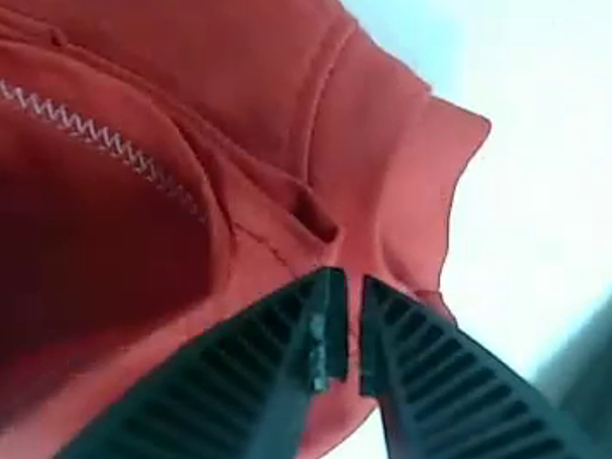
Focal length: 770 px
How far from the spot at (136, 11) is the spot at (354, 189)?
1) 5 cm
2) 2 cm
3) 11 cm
1

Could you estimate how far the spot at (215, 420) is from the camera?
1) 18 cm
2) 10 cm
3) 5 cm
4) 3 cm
2

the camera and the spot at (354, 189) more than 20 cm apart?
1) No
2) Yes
1

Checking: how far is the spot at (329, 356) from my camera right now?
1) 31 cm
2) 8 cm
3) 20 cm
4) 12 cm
4

